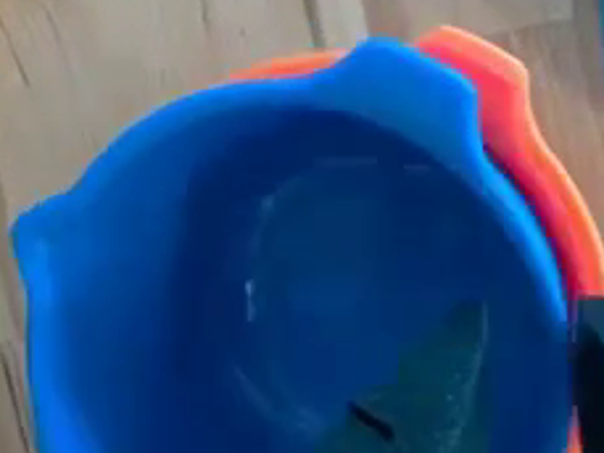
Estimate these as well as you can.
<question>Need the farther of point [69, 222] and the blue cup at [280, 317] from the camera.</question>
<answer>the blue cup at [280, 317]</answer>
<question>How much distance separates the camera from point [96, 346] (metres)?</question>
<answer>0.139 metres</answer>
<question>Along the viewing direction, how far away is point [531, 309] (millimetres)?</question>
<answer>127 millimetres</answer>
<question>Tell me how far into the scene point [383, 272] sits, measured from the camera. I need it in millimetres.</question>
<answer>155 millimetres</answer>
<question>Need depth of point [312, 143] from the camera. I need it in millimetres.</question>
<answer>147 millimetres</answer>
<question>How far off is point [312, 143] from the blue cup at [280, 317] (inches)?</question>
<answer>1.4 inches</answer>
